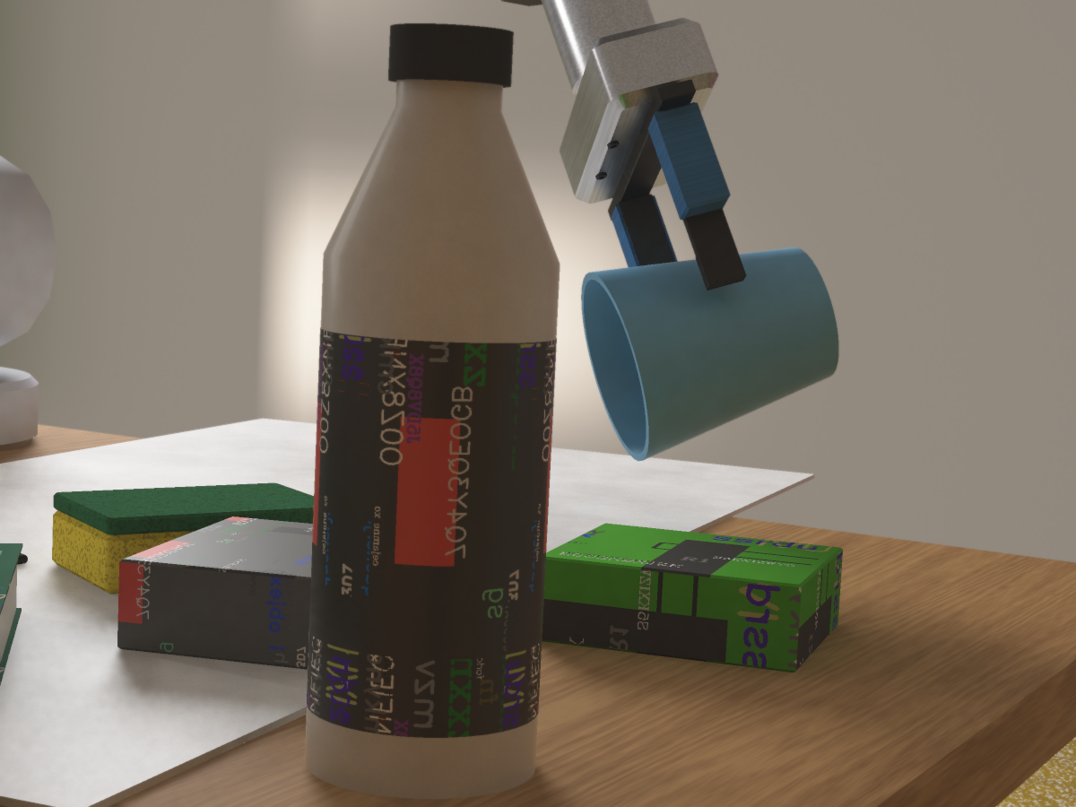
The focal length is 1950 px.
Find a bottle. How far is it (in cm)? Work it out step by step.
Location: (433, 442)
Edge pixels: (317, 406), (552, 416)
Apparent span = sqrt((552 - 317)^2 + (416 - 406)^2) = 235 px
True span ≈ 5.7 cm
Depth = focal length * true span / apparent span = 1950 * 5.7 / 235 = 47.3 cm
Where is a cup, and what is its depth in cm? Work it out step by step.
Location: (704, 343)
Edge pixels: (690, 260), (735, 418)
Apparent span = sqrt((735 - 690)^2 + (418 - 260)^2) = 164 px
True span ≈ 6.6 cm
Depth = focal length * true span / apparent span = 1950 * 6.6 / 164 = 78.5 cm
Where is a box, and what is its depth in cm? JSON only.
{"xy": [692, 595], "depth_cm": 61.5}
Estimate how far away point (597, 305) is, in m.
0.822
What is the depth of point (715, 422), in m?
0.790
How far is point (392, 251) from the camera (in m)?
0.453
